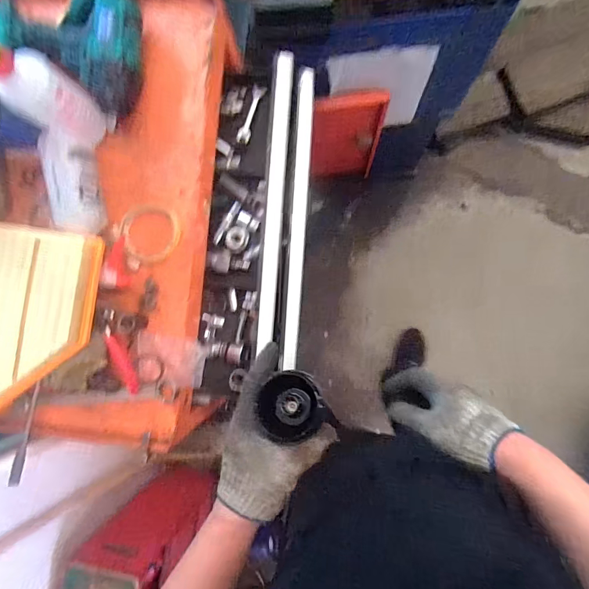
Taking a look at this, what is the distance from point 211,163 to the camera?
0.600 m

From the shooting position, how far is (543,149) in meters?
1.461

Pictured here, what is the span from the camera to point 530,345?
5.221ft

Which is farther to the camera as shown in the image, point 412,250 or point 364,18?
point 412,250

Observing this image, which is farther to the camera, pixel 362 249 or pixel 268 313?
pixel 362 249

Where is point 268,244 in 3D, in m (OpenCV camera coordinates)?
(-0.045, -0.087, 0.653)

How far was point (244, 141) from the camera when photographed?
0.686m

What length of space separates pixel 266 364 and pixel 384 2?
0.657 metres

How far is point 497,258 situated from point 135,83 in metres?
1.461

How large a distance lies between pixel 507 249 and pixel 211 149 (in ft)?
4.482

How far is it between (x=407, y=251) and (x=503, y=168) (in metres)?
0.497

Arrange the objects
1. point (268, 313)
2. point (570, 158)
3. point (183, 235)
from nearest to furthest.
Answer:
point (183, 235) → point (268, 313) → point (570, 158)

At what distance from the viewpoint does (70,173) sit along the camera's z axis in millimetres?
527

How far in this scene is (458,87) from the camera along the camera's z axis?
0.843 metres

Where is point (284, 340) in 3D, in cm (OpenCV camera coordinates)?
(-1.8, 8.4, 69.4)

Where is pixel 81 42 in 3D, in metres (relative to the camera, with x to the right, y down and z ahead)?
(-0.296, -0.350, 0.524)

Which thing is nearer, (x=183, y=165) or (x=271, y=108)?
(x=183, y=165)

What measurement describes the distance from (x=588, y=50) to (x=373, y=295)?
3.797 ft

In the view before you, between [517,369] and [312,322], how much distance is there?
0.898m

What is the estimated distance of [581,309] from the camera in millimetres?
1518

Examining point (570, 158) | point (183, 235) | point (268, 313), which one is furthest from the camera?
point (570, 158)

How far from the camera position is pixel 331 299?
1.551m

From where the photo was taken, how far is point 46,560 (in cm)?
90.2
